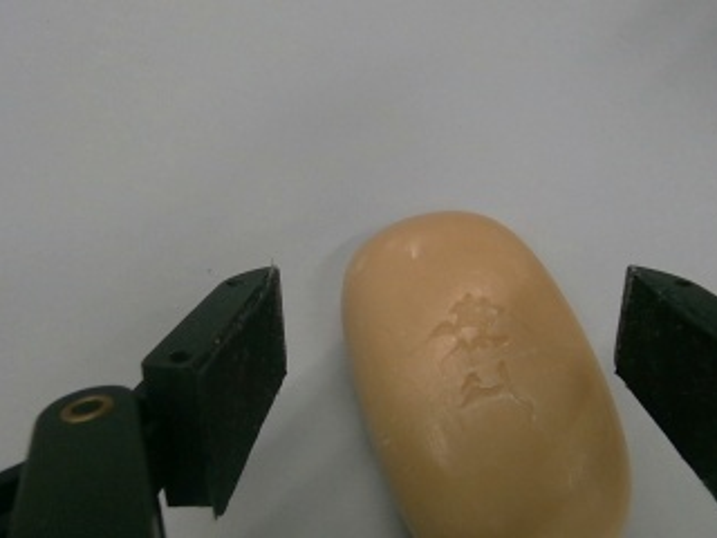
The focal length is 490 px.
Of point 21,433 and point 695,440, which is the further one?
point 21,433

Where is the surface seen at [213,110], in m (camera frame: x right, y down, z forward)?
(-0.050, -0.056, 0.176)

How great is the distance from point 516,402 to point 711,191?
11.4 cm

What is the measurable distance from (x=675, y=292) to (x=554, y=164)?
9.0cm

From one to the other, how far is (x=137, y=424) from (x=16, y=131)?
15.6 centimetres

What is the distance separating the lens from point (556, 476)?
0.097 m

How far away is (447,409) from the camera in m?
0.104

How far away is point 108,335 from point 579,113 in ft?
0.558

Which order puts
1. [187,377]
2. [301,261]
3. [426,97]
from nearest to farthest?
[187,377], [301,261], [426,97]

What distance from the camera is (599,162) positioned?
0.528 ft

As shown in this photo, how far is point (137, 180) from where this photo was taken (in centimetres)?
16.3

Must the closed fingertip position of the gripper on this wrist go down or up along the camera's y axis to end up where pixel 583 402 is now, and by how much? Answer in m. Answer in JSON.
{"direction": "down", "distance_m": 0.022}

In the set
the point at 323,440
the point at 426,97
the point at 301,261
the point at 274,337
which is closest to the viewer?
the point at 274,337

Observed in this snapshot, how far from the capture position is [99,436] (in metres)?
0.062

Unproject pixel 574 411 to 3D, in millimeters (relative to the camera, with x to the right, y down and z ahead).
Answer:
(47, 31, 101)

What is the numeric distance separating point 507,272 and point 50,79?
0.580ft

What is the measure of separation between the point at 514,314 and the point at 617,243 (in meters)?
0.061

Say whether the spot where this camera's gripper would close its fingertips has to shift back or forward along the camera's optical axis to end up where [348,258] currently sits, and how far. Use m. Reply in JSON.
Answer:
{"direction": "forward", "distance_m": 0.036}

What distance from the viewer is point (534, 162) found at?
162 millimetres

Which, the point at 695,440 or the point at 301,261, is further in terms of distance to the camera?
the point at 301,261

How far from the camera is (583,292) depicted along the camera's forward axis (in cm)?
14.0

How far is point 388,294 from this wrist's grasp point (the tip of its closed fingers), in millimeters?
14

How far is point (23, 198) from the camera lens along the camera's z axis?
0.162m

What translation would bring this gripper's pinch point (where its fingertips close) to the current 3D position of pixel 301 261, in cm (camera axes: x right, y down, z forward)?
(-3.6, -1.0, 3.6)

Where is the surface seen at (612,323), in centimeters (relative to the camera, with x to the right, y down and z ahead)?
(7.4, 1.6, 13.5)

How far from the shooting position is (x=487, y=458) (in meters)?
0.099

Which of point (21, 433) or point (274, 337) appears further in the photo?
point (21, 433)
